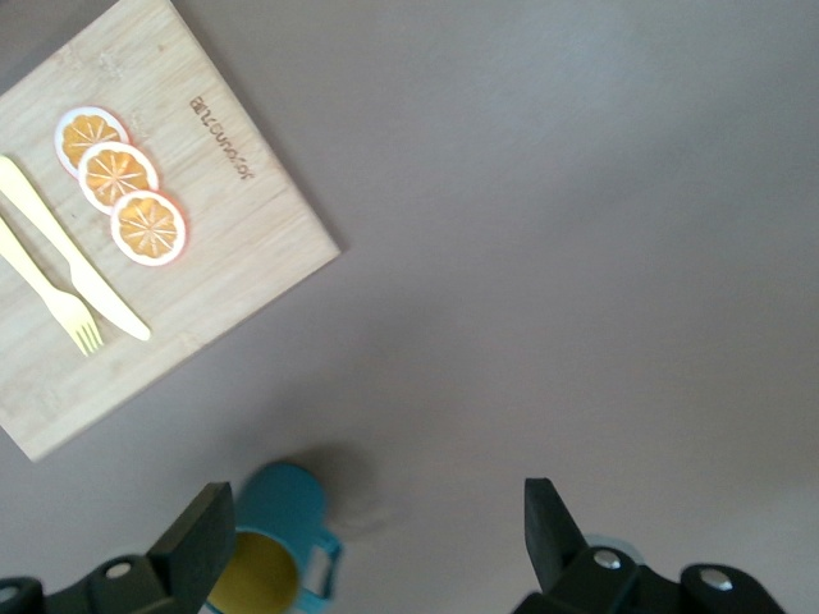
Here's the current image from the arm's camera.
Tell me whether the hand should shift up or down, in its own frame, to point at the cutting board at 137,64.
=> up
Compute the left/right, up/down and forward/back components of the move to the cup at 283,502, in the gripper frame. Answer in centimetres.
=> left: 9 cm, down: 12 cm, forward: 21 cm
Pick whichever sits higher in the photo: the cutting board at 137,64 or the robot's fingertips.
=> the cutting board at 137,64
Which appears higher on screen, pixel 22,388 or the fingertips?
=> pixel 22,388
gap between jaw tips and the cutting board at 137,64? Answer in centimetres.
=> 36 cm
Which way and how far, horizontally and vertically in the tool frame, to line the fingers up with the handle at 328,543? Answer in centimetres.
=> left: 6 cm, down: 18 cm
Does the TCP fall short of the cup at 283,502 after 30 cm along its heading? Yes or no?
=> no
